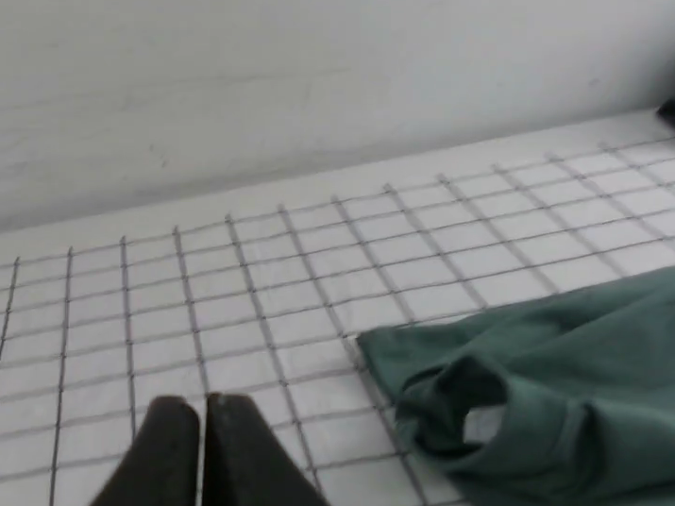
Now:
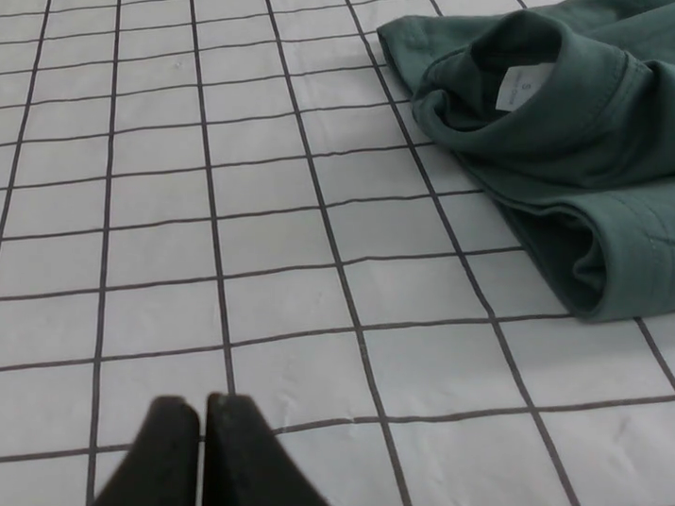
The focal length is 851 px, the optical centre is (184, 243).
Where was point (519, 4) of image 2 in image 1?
[475, 300]
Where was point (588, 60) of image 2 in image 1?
[532, 406]
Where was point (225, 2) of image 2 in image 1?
[219, 307]
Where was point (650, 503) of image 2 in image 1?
out of view
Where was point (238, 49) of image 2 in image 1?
[237, 357]
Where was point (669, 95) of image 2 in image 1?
[605, 431]
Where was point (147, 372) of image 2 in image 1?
out of view
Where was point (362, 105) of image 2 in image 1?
[351, 411]
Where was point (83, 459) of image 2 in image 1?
out of view
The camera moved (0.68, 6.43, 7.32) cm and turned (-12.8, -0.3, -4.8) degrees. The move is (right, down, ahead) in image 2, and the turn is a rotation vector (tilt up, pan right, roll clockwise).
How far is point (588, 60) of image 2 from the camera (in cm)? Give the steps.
In image 1: (532, 406)
Lens distortion: small
With the camera's turn undone = (532, 406) rotated by (12.8, 0.3, 4.8) degrees = (523, 242)
Parallax in y = 242 − 60 = 182 px
Pixels from centre = 242 − 243 = -1 px
Depth = (focal length × move down − pixels from centre × move ahead) / parallax = (851 × 6.43 − (-1) × 7.32) / 182 = (5471.93 − (-7.32)) / 182 = 5479.25 / 182 = 30.1 cm
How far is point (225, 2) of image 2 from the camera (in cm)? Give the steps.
In image 1: (219, 307)
Lens distortion: small
With the camera's turn undone = (219, 307) rotated by (12.8, 0.3, 4.8) degrees = (226, 119)
Parallax in y = 119 − 2 = 117 px
Pixels from centre = 119 − 243 = -124 px
Depth = (focal length × move down − pixels from centre × move ahead) / parallax = (851 × 6.43 − (-124) × 7.32) / 117 = (5471.93 − (-907.68)) / 117 = 6379.61 / 117 = 54.5 cm
